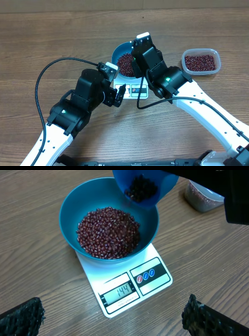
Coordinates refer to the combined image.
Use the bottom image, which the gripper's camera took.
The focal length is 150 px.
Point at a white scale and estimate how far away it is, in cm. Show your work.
Pixel: (95, 276)
Endpoints: (91, 286), (158, 254)
Span in the image = sqrt((158 - 91)^2 + (286 - 254)^2) = 74 px
Physical span: about 15.0 cm
Distance from the camera = focal length * physical span / span in the image = 150 * 15.0 / 74 = 30.4 cm
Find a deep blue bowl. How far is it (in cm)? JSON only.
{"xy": [68, 220], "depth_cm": 26.7}
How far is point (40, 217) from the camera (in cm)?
36.2
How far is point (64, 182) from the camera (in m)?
0.410
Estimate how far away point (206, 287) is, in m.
0.311
